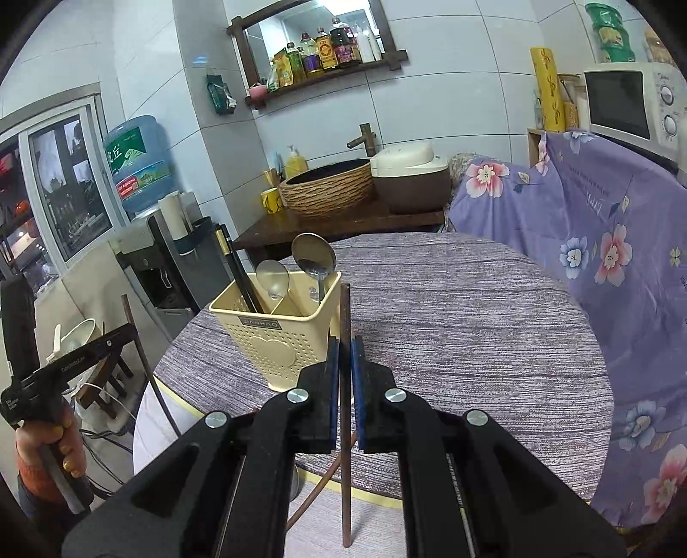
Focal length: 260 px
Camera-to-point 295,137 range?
1.131 meters
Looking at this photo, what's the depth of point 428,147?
0.694 meters
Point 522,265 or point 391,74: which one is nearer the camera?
point 522,265
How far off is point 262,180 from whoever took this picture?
1.189 meters
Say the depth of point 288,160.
1.141 meters
